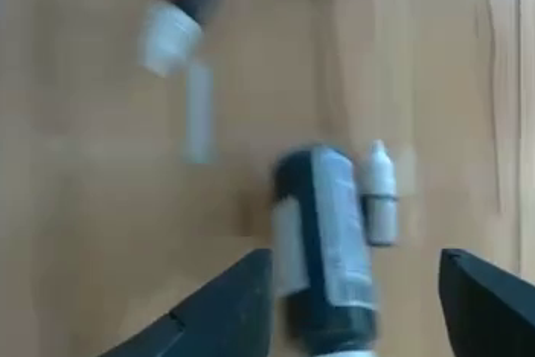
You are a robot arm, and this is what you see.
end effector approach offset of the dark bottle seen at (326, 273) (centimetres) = 5.8
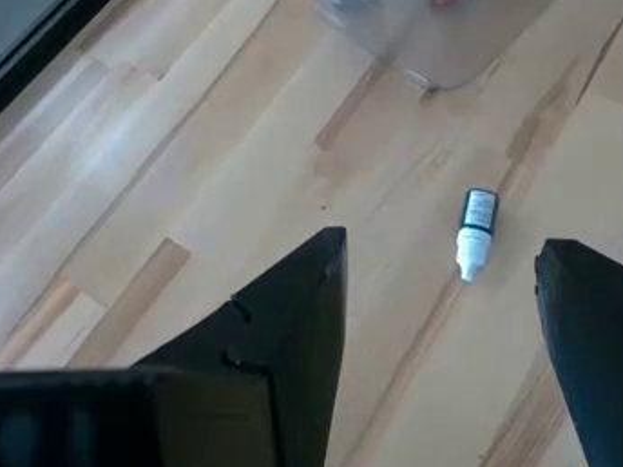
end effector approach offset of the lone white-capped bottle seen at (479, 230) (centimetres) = 18.0
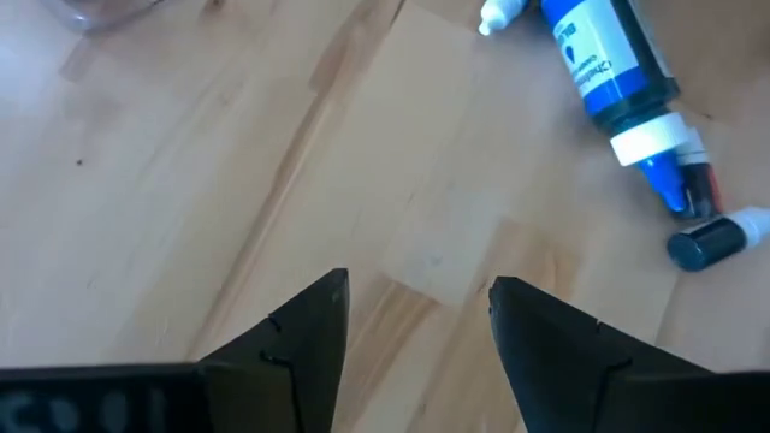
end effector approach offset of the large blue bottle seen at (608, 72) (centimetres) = 8.0
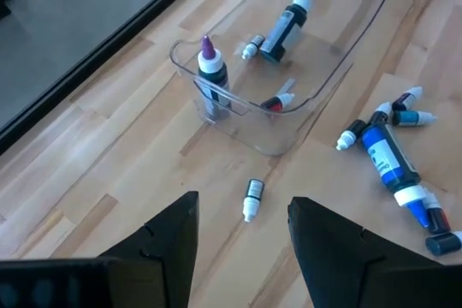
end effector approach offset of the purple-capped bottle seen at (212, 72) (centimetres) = 21.4
